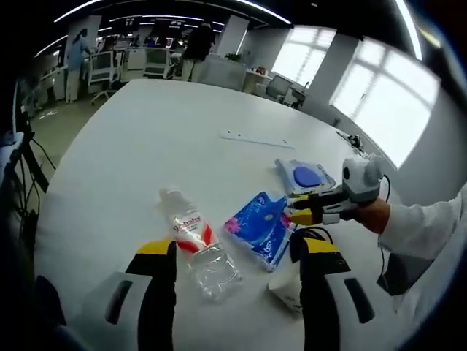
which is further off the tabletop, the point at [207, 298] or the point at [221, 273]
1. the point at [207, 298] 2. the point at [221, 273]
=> 2
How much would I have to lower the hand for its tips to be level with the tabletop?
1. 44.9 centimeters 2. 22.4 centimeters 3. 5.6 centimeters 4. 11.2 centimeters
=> 4
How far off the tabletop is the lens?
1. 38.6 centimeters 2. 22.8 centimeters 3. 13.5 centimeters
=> 2
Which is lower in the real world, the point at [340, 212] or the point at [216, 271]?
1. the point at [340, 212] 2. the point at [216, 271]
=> 2
